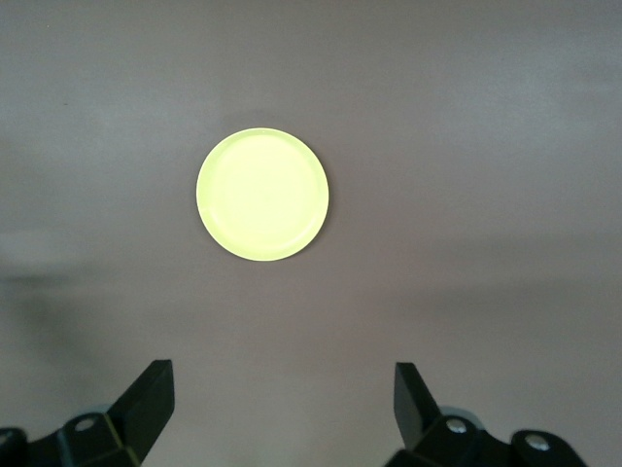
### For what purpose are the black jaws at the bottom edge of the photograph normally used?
They are normally used to grasp and hold objects.

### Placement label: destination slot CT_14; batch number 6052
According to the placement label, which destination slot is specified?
CT_14

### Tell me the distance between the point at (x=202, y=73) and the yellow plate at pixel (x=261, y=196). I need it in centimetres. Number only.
18.4

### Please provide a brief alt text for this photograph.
Yellow-green disc before two black gripper fingers

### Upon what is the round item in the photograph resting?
On a plain grey surface

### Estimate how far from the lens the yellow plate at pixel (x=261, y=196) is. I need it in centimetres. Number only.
53.3

